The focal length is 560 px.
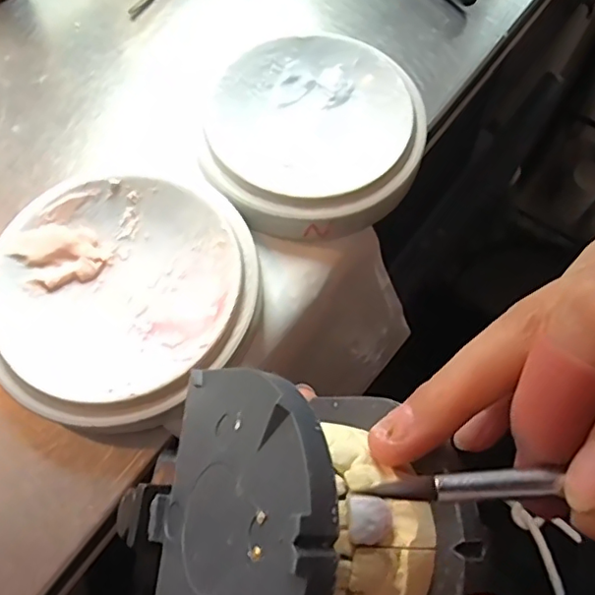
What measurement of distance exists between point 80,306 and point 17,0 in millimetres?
178

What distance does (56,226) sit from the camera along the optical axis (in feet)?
0.65

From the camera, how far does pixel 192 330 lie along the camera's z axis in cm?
18.3

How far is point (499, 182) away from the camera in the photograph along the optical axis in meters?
0.98

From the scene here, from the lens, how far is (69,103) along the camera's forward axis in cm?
24.1

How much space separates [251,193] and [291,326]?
51mm

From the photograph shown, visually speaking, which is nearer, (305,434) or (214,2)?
(305,434)

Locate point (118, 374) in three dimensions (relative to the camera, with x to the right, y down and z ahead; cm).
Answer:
(-5.6, 2.4, 17.9)

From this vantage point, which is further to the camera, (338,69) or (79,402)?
(338,69)

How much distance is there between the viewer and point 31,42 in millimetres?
255

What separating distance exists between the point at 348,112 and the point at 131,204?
9.3cm

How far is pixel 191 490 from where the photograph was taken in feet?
0.45

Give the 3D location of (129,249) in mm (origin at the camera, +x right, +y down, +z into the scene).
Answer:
(-60, -17, 202)

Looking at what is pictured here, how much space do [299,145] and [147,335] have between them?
93 millimetres

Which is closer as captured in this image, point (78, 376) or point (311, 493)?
point (311, 493)

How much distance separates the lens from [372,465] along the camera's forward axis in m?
0.13

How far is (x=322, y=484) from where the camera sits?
0.344ft

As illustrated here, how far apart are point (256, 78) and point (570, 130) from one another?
811mm

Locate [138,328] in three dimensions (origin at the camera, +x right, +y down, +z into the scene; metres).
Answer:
(-0.053, 0.010, 0.190)

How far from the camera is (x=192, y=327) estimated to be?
18.4 centimetres

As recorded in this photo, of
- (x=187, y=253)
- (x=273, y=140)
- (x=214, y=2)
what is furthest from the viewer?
(x=214, y=2)

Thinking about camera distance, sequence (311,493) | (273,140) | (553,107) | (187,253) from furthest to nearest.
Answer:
(553,107) > (273,140) > (187,253) > (311,493)

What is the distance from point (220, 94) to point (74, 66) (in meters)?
0.08
